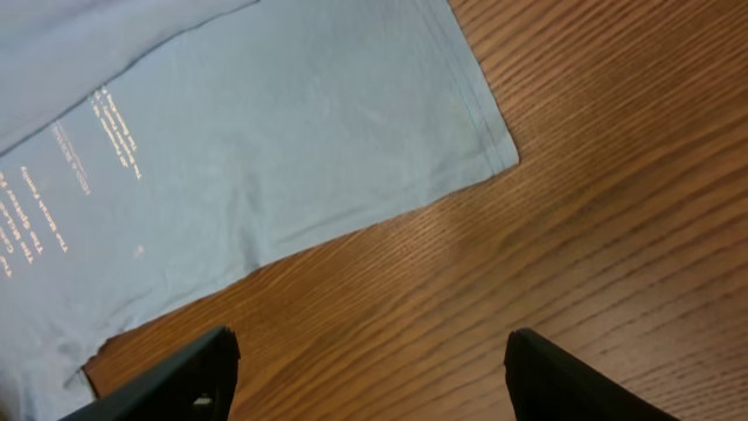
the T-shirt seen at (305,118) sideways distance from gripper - 4.4 centimetres to the left
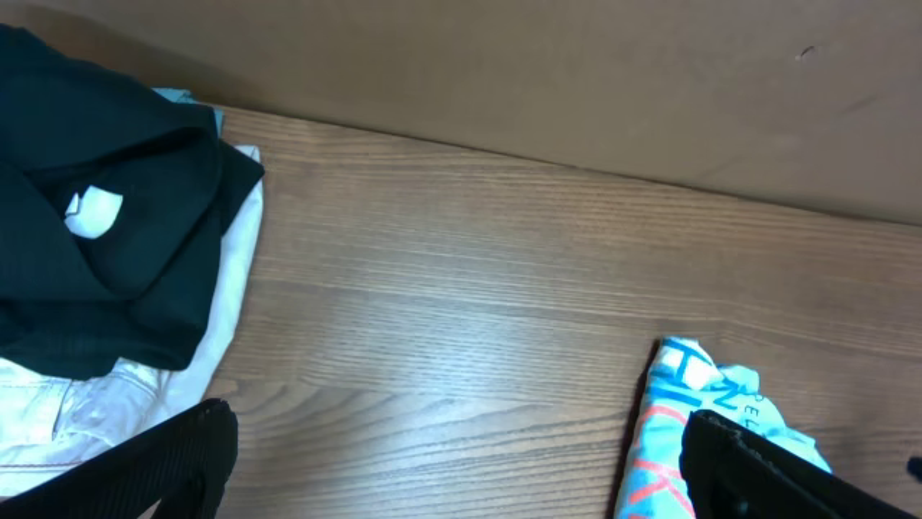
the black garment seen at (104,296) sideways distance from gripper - 20.7 centimetres to the left
